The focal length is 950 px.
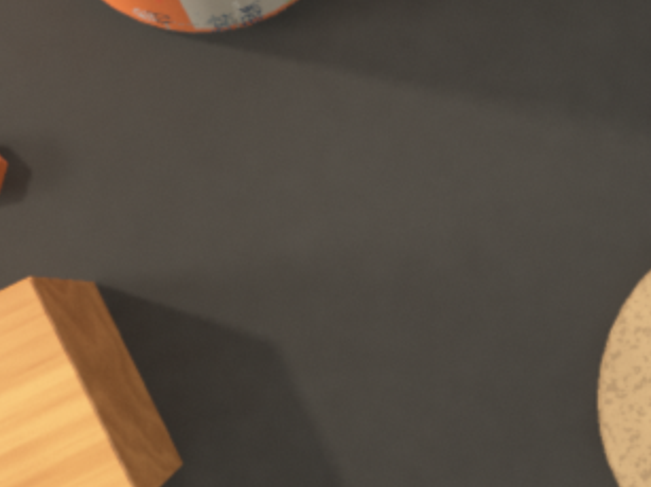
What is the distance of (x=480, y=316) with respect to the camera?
0.737 feet

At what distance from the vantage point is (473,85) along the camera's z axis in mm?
228

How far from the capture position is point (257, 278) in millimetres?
226

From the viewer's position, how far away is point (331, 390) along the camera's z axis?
0.735ft

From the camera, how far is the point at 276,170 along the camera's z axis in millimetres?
228

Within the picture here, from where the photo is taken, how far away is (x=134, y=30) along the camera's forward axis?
0.230 metres
